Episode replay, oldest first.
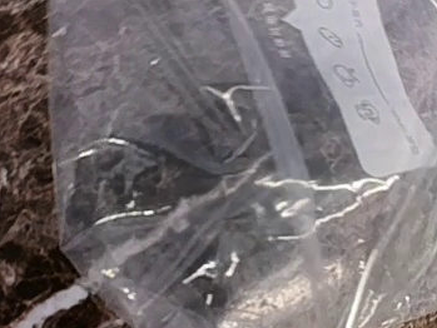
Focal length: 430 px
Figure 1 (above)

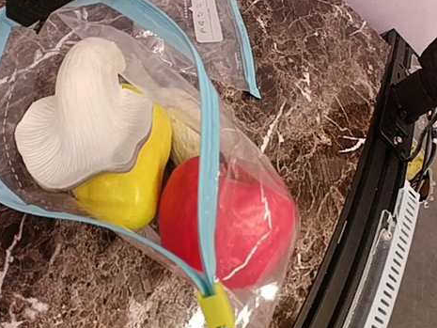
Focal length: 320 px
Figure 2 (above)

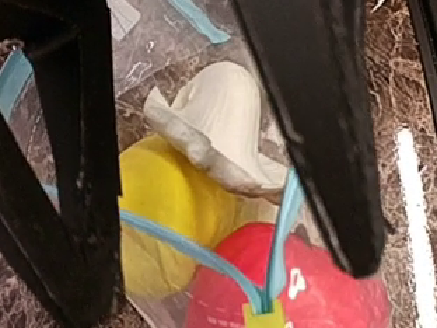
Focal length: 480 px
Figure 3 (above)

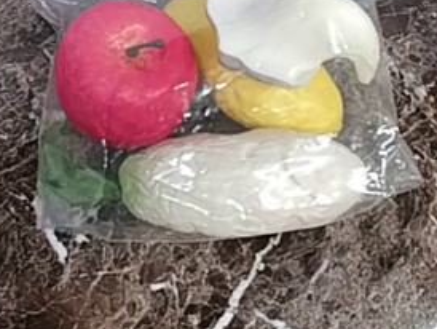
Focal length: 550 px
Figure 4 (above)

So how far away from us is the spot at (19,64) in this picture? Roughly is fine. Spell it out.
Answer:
three hundred seventeen millimetres
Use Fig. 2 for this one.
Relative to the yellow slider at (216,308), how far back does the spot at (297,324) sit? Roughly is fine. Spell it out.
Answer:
one hundred eighty millimetres
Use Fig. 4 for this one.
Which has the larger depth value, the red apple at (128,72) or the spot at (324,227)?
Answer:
the spot at (324,227)
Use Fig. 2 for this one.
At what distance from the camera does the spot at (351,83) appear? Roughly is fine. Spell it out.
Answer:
four hundred fifteen millimetres
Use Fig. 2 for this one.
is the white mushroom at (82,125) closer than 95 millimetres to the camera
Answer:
no
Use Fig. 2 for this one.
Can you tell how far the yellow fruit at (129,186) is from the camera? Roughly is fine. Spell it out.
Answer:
one hundred sixty-three millimetres
